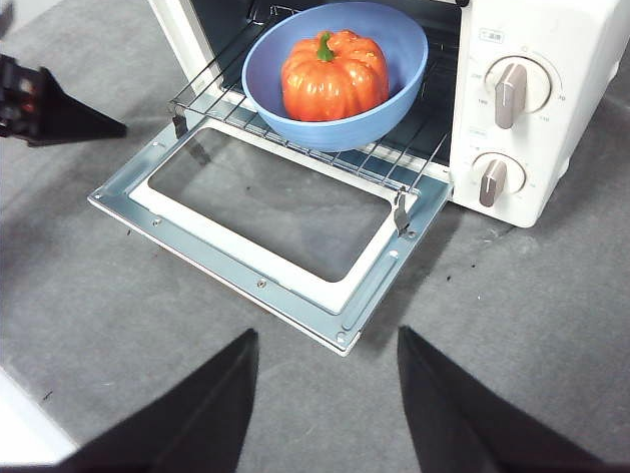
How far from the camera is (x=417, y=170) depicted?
375mm

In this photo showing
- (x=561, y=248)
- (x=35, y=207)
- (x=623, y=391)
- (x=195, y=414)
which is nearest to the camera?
(x=195, y=414)

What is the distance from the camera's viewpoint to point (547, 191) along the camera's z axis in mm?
307

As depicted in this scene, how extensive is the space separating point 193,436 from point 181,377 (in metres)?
0.30

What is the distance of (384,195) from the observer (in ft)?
1.37

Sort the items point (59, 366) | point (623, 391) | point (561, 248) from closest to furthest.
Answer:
point (623, 391) < point (561, 248) < point (59, 366)

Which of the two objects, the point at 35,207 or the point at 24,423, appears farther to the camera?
the point at 35,207

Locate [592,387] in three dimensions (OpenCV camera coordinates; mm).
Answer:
(185, 101, 298)

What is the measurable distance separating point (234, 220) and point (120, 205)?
105mm

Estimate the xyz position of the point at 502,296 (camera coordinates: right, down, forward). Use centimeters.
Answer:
(14.4, 4.6, 34.6)

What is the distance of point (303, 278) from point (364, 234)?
0.09 metres

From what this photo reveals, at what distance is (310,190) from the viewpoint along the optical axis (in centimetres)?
44.3

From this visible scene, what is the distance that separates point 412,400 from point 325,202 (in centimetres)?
33.4

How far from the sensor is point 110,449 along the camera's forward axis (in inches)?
2.78

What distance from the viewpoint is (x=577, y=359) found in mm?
310

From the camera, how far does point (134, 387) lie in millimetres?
362

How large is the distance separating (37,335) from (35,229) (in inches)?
5.10

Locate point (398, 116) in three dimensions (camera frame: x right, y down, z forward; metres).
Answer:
(0.059, -0.085, 0.318)

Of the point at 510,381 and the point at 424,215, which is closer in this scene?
the point at 510,381

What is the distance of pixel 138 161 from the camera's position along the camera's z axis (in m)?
0.47

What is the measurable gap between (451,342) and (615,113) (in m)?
0.28

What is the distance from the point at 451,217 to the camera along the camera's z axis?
1.292 feet
